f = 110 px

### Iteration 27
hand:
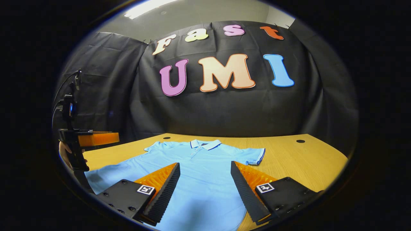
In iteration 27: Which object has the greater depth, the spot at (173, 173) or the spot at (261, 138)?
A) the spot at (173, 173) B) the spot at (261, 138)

B

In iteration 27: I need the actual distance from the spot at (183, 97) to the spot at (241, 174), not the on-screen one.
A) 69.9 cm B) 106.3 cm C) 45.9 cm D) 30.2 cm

A


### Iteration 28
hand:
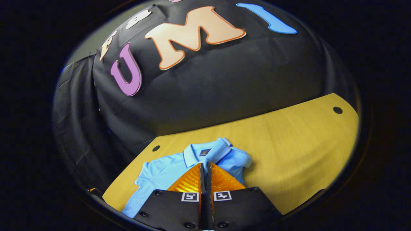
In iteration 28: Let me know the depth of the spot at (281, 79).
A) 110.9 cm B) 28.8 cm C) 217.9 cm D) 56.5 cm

B

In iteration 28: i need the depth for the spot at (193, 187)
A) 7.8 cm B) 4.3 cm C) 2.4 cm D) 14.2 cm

A

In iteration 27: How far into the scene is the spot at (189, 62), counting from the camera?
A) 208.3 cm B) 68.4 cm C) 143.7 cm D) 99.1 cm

B

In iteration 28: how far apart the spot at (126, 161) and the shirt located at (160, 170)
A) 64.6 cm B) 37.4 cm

A

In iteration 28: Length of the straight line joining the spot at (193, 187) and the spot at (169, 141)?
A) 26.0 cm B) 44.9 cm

B

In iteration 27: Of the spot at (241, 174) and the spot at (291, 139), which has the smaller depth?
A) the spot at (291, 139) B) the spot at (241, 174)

B

